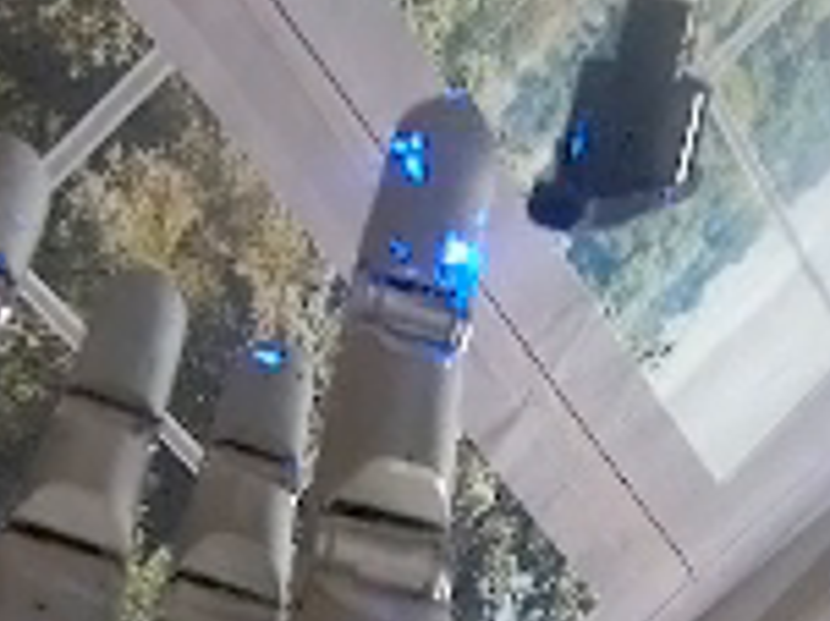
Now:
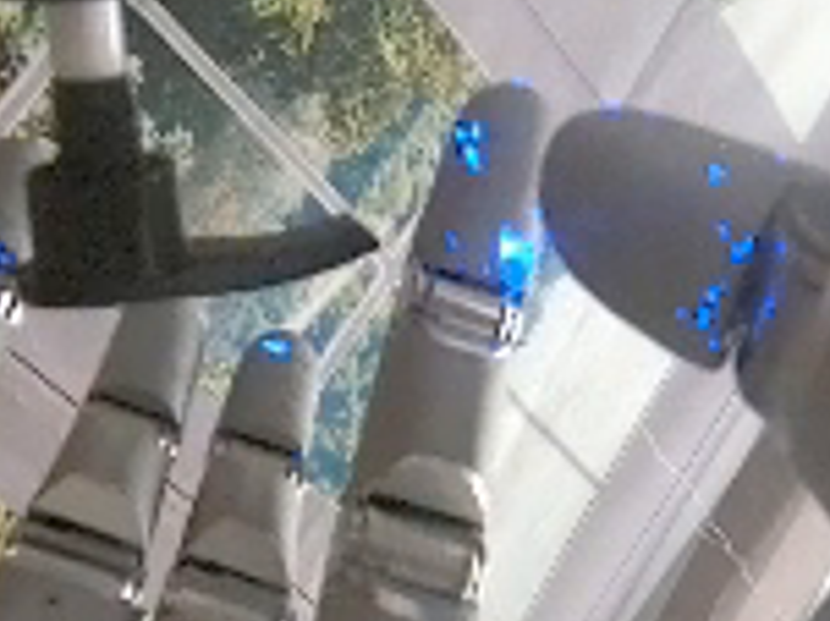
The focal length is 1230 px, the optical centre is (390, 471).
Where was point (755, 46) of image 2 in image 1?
out of view
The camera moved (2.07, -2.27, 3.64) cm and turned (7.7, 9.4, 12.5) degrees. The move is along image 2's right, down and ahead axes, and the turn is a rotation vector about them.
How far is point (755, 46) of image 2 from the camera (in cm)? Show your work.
Same point in image 1: out of view, so can't triangulate
Estimated depth ≈ 78.6 cm
